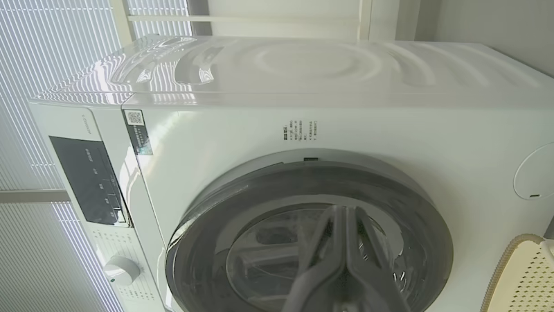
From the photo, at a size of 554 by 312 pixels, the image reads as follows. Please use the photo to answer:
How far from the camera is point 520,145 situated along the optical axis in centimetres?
46.6

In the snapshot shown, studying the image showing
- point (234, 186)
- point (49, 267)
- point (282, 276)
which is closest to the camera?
point (234, 186)

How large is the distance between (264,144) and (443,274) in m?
0.376

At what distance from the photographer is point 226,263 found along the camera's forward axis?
23.10 inches

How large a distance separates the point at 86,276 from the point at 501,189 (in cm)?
227.2

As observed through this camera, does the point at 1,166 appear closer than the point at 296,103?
No

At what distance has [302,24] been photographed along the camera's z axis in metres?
1.387

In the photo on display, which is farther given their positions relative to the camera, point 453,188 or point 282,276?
point 282,276

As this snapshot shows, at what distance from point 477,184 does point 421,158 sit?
0.371 feet

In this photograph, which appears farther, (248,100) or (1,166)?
(1,166)

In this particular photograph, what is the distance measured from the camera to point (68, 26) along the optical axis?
5.029 feet

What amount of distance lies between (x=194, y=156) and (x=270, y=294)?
1.063 feet

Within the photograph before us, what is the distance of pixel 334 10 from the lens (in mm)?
1355

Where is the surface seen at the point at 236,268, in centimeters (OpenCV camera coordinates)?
(-7.3, 20.1, 60.9)

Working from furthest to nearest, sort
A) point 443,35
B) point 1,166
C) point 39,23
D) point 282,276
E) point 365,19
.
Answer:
point 1,166
point 39,23
point 365,19
point 443,35
point 282,276

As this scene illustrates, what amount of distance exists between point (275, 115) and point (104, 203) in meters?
0.303

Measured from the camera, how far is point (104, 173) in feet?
1.749

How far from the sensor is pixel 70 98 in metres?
0.503

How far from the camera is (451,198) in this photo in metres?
0.515

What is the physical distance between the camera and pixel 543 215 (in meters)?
0.523

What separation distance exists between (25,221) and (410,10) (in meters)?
2.117

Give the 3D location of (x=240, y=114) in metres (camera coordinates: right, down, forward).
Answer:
(-0.047, -0.054, 0.473)

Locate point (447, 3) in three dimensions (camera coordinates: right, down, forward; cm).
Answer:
(53.9, -48.8, 105.2)
